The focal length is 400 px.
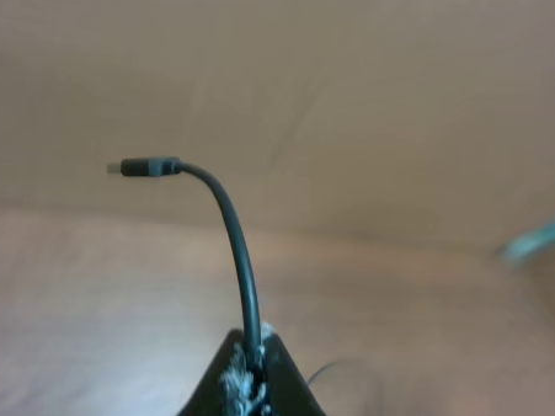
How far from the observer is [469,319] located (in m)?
0.856

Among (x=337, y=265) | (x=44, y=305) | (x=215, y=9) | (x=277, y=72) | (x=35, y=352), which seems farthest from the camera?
(x=337, y=265)

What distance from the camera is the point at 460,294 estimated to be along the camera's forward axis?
891 mm

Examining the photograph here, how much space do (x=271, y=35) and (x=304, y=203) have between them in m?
0.311

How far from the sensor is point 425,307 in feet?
2.692

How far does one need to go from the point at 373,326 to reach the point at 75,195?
1.793ft

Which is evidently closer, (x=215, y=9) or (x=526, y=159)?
(x=215, y=9)

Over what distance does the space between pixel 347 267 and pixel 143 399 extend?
17.31 inches

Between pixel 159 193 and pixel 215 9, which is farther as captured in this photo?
pixel 159 193

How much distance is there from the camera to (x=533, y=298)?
0.966 meters

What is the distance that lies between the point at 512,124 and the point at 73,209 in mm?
641

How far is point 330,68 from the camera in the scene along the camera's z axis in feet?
1.465

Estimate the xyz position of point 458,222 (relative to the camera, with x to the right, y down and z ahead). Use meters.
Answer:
(0.349, 0.028, 0.788)

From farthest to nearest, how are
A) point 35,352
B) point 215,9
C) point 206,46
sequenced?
point 35,352
point 206,46
point 215,9

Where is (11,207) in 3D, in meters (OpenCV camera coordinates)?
(-0.381, -0.001, 0.552)

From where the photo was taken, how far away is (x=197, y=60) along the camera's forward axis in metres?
0.412

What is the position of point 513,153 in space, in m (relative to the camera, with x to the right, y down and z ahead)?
(0.362, -0.084, 0.626)

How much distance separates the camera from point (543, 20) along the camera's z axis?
43.1 centimetres

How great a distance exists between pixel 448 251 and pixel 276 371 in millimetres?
919

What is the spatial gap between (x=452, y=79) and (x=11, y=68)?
483 millimetres

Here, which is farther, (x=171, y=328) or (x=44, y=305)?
(x=171, y=328)

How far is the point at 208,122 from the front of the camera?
0.484 meters

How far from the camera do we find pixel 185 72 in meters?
0.421
